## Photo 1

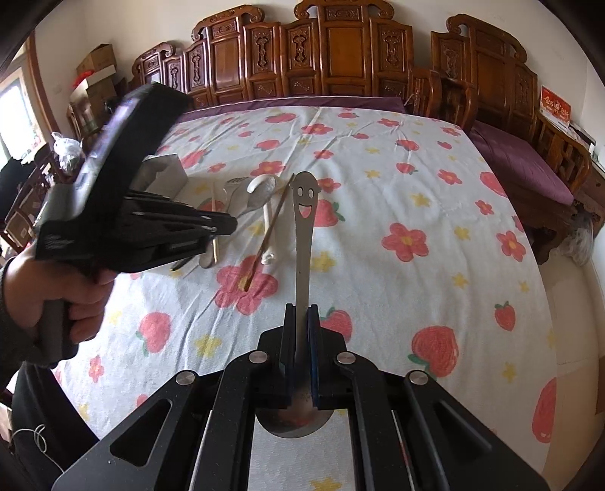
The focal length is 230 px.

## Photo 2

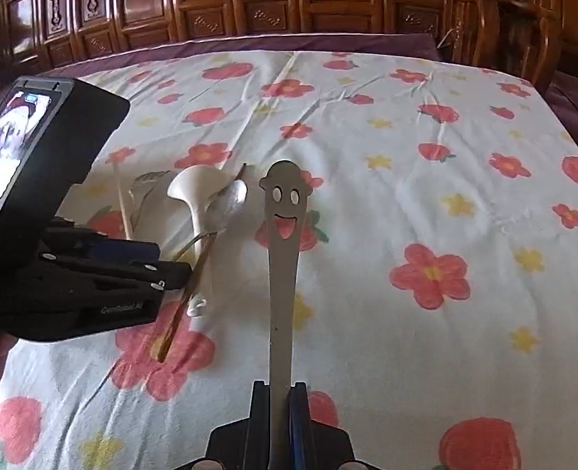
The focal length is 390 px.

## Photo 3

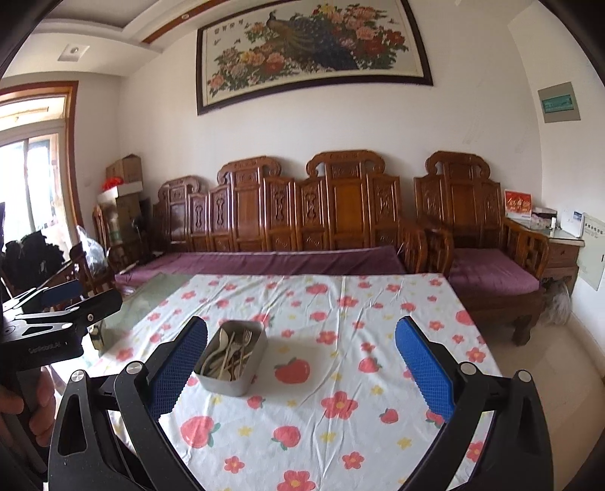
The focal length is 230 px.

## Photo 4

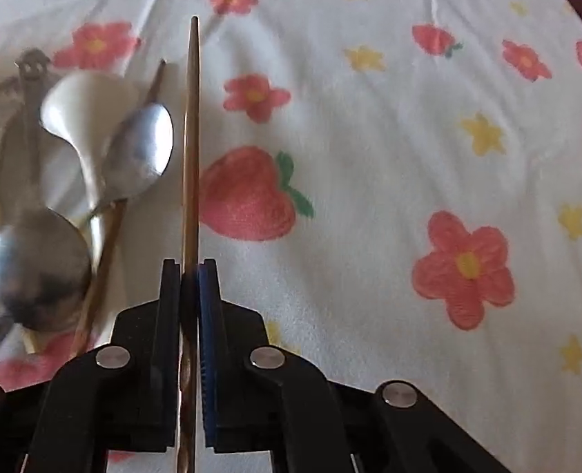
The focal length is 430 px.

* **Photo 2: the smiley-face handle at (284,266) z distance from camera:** 5 inches
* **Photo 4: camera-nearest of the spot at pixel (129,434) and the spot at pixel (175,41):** the spot at pixel (129,434)
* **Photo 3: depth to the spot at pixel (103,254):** 58 inches
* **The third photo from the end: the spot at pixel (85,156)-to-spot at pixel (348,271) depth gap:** 5 inches
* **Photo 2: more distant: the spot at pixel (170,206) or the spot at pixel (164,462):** the spot at pixel (170,206)
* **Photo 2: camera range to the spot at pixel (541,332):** 8 inches
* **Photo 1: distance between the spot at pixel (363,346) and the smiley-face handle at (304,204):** 5 inches
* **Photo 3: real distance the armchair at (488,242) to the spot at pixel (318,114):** 58 inches
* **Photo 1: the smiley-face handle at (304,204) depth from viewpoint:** 6 inches
